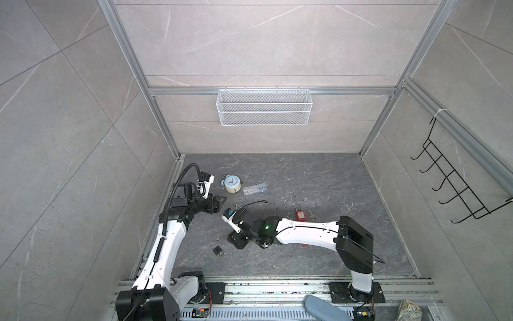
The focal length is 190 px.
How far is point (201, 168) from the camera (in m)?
1.168
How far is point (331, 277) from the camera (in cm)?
80.6
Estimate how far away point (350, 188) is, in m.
1.075
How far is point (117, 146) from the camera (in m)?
0.765
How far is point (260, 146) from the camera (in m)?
1.238
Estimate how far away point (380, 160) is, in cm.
110.5
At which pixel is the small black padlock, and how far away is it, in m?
(217, 250), 0.859 m
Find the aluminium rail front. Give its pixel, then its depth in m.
(246, 290), 1.079 m
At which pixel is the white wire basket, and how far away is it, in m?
(233, 111), 1.012 m
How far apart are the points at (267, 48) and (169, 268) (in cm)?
85.0
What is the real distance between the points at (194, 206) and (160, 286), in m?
0.283
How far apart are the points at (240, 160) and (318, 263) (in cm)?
70.5
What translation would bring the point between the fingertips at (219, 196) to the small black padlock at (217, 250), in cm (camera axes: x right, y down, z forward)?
-1.6, 24.3, 4.1
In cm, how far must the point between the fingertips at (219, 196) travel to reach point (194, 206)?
16.5
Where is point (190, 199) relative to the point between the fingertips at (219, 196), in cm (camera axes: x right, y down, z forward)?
-6.3, -1.0, -16.2
